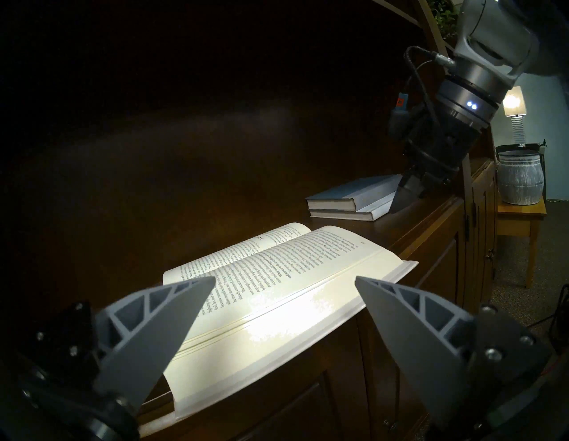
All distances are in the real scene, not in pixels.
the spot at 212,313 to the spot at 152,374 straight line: 109 mm
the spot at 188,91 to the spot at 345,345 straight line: 505 mm
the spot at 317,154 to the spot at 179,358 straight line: 553 mm
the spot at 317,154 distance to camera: 586 mm
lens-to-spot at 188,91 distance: 397 mm
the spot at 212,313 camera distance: 170 mm
